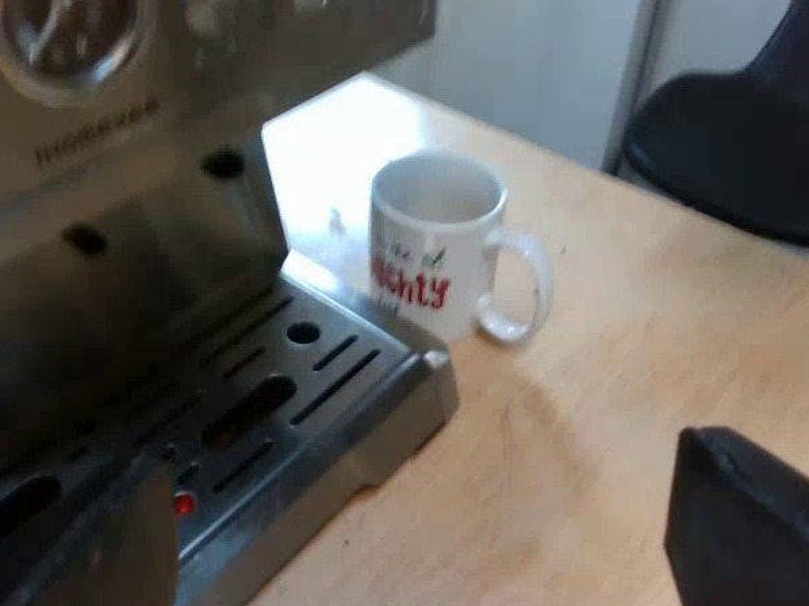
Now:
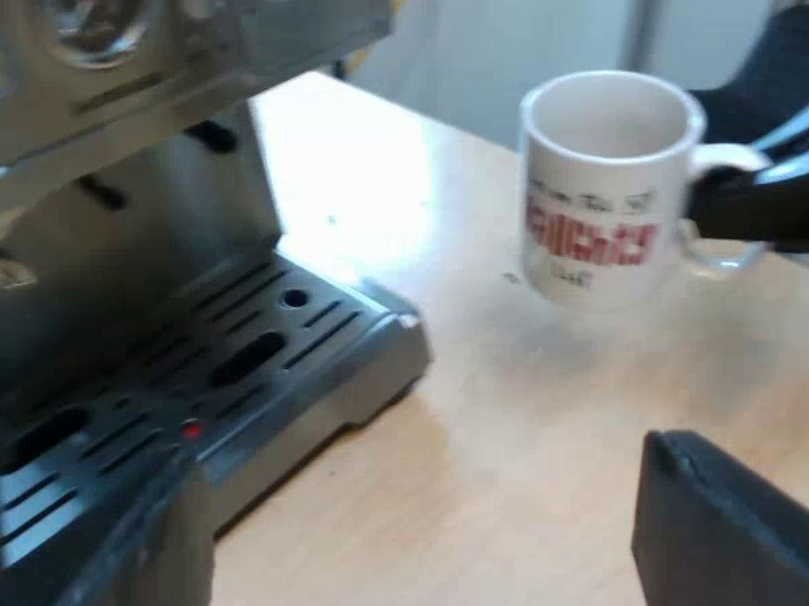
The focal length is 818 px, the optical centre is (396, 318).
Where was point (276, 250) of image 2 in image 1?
[281, 274]
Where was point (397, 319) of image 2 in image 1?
[421, 360]
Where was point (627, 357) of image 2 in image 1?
[673, 397]
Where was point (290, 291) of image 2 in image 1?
[297, 324]
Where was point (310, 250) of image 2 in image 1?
[318, 274]
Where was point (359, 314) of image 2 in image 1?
[378, 354]
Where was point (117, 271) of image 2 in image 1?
[94, 309]
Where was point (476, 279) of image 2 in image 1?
[500, 300]
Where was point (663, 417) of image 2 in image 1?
hidden
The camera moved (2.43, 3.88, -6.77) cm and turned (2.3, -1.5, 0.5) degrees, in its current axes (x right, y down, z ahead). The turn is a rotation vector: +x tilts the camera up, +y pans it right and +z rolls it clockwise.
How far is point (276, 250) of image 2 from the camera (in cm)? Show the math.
Same point in image 1: (281, 274)
Lens distortion: small
Without the rotation = (281, 274) rotated by (-2.3, 1.5, -0.5) degrees = (303, 308)
Shift in y = 308 - 250 = 58 px
Pixels from centre = 308 - 318 = -10 px
Depth = (focal length * move down - pixels from centre * move ahead) / shift = (818 * 3.88 - (-10) * (-6.77)) / 58 = (3173.84 - 67.7) / 58 = 3106.14 / 58 = 53.6 cm
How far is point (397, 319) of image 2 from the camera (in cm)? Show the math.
Same point in image 1: (421, 360)
Lens distortion: small
Without the rotation = (421, 360) rotated by (-2.3, 1.5, -0.5) degrees = (443, 393)
Shift in y = 393 - 319 = 74 px
Pixels from centre = 393 - 318 = 75 px
Depth = (focal length * move down - pixels from centre * move ahead) / shift = (818 * 3.88 - 75 * (-6.77)) / 74 = (3173.84 - (-507.75)) / 74 = 3681.59 / 74 = 49.8 cm
